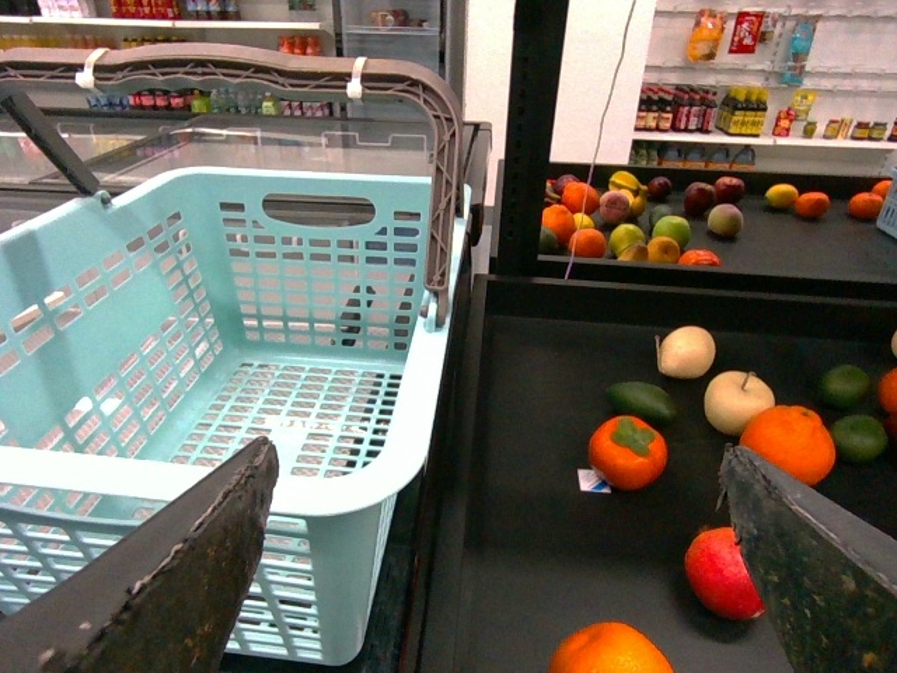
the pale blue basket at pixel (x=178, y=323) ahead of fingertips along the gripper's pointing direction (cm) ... 33.8
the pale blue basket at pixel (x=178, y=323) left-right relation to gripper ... left
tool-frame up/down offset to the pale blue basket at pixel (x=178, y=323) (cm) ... 15.1 down
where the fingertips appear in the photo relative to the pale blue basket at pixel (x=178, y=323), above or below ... below
